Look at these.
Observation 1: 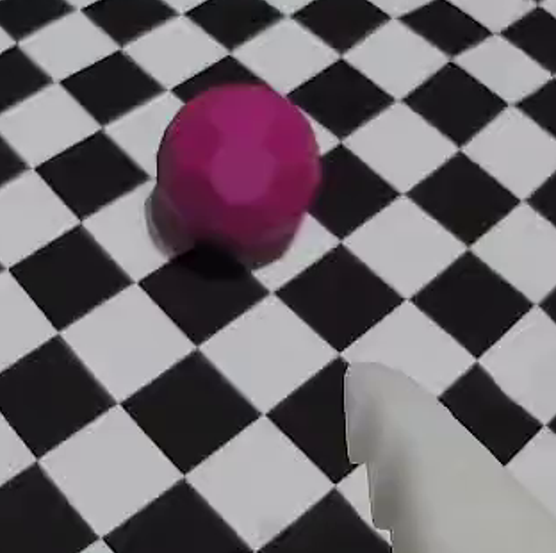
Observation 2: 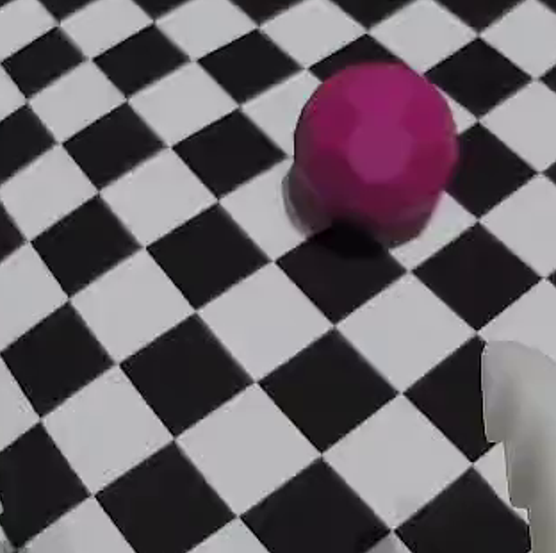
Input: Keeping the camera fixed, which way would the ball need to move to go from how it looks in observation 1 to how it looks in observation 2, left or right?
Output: right
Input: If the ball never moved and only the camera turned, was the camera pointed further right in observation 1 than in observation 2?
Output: yes
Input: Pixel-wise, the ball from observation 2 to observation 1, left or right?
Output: left
